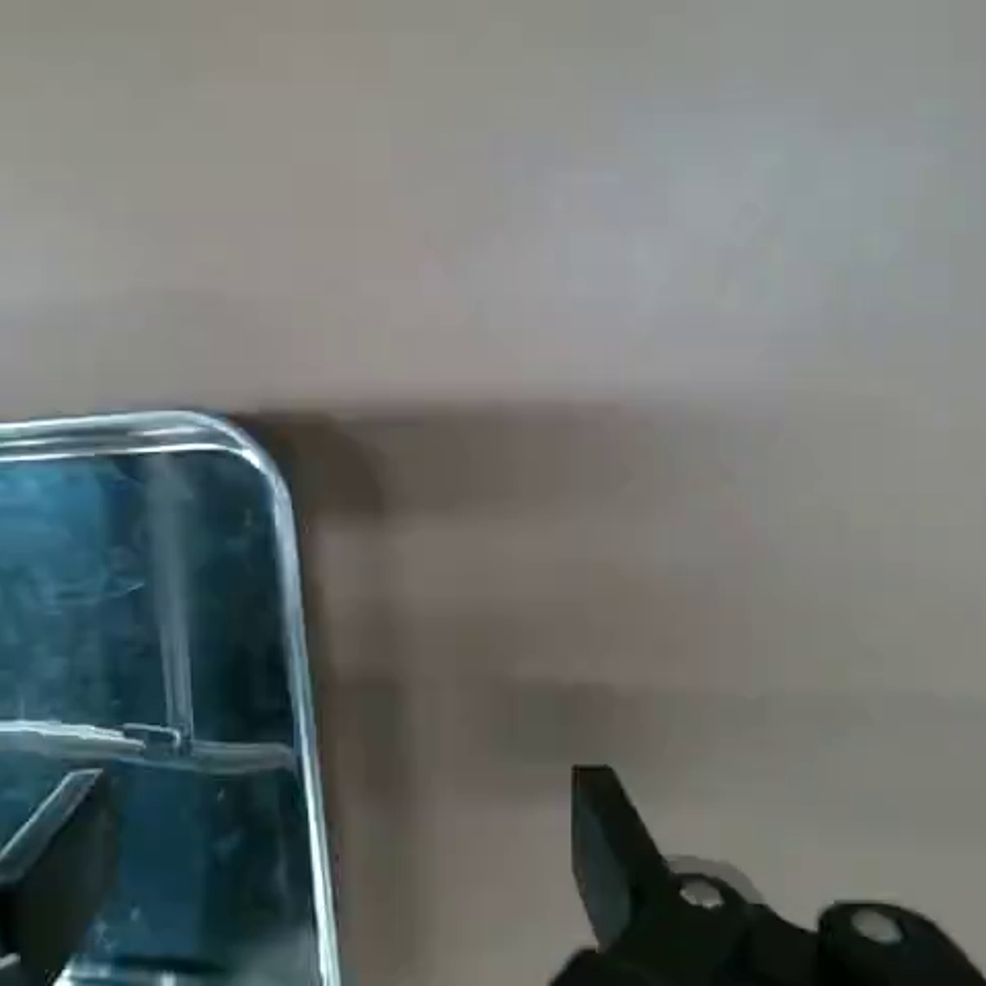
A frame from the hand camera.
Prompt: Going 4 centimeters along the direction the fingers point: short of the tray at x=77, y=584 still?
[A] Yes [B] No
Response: [A]

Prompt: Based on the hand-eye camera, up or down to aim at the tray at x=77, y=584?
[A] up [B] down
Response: [A]

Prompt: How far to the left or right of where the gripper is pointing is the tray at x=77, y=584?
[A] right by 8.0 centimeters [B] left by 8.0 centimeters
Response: [B]

